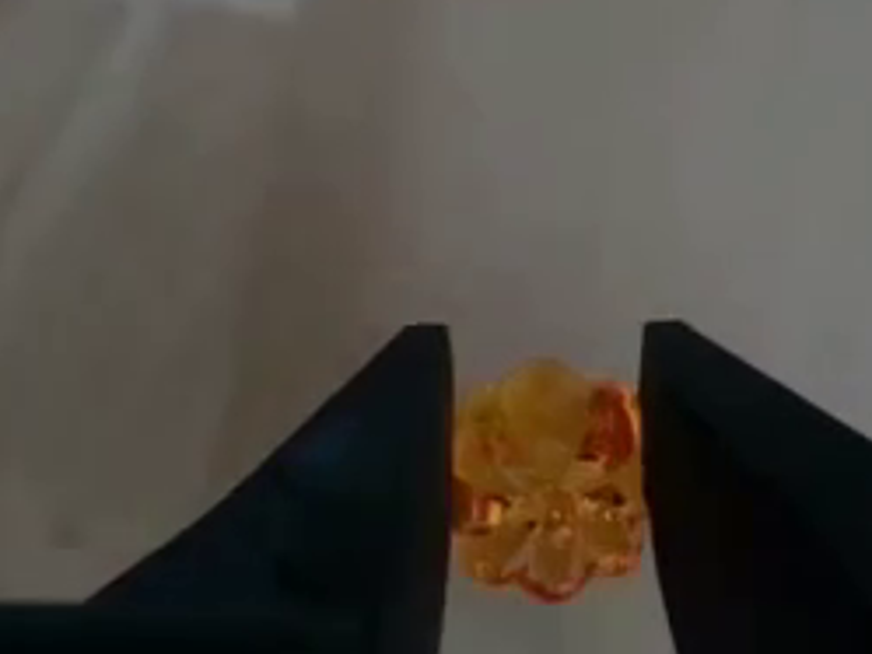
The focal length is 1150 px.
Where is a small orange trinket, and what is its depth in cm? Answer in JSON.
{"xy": [548, 484], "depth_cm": 9.8}
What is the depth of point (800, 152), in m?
0.142
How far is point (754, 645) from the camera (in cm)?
7.6
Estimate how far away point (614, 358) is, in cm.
13.7
